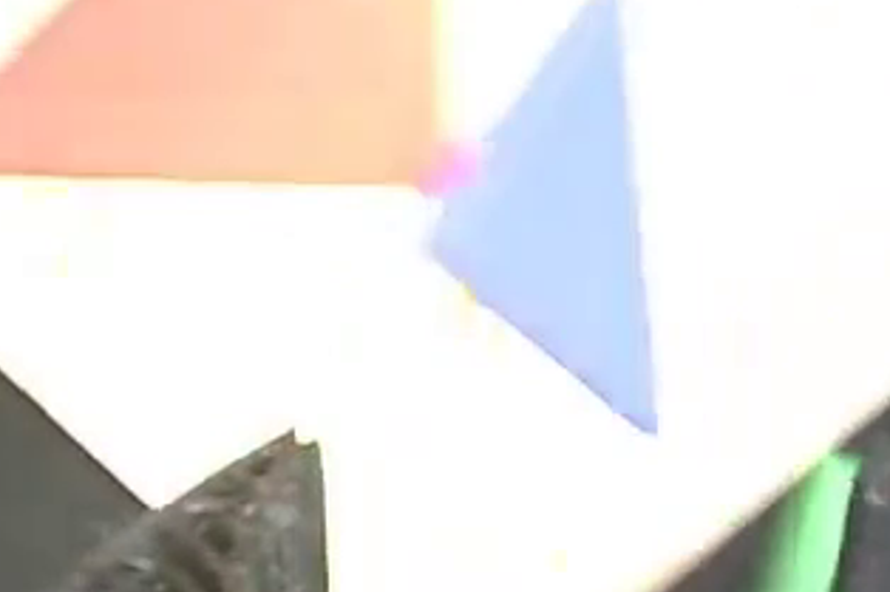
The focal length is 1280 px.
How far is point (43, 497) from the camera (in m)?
0.18
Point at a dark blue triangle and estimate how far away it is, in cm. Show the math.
Position in the image: (562, 196)
Edge pixels: (440, 216), (635, 197)
Size in the image = √((635 − 440)² + (216 − 197)²) = 196 px
Actual size ≈ 2.7 cm
Distance from the camera = focal length × actual size ÷ size in the image = 1280 × 2.7 ÷ 196 = 17.6 cm
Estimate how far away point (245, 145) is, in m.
0.17
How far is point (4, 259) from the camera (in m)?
0.17
